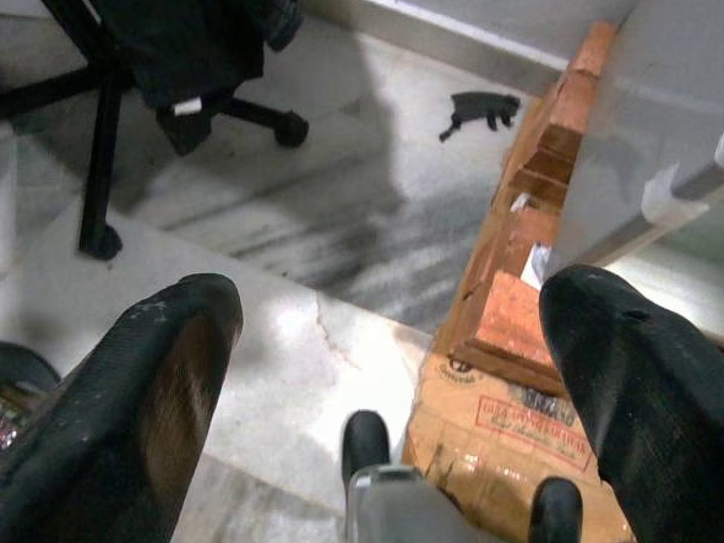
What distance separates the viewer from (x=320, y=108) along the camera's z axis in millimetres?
864

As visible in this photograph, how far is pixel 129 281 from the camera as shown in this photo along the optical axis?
0.775 meters

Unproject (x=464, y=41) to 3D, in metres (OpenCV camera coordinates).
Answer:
(0.171, -0.385, 0.826)

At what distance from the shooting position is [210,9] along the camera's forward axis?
41.1 cm

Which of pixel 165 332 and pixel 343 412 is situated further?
pixel 343 412

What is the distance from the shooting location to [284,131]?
0.817 m

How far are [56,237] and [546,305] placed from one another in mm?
873

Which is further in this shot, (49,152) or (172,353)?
(49,152)

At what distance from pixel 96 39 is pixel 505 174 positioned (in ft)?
2.232

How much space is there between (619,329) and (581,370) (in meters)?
0.014

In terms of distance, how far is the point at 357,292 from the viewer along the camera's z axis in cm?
78.0

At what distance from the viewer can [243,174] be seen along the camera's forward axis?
83.4cm

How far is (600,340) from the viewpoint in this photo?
0.079 meters

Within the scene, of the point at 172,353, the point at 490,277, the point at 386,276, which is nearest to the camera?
the point at 172,353

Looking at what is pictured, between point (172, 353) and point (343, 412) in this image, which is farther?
point (343, 412)

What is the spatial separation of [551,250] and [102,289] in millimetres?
656

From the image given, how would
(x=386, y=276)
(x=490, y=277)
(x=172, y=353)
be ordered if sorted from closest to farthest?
(x=172, y=353), (x=490, y=277), (x=386, y=276)

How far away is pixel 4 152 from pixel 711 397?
3.385ft

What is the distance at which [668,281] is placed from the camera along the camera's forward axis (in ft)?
1.786

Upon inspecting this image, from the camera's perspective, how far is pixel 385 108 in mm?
864

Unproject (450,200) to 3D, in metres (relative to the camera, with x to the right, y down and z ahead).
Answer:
(0.146, -0.118, 0.827)

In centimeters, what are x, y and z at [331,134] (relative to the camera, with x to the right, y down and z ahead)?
(-5.3, -23.6, 85.4)

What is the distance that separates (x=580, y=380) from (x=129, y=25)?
40.6 cm
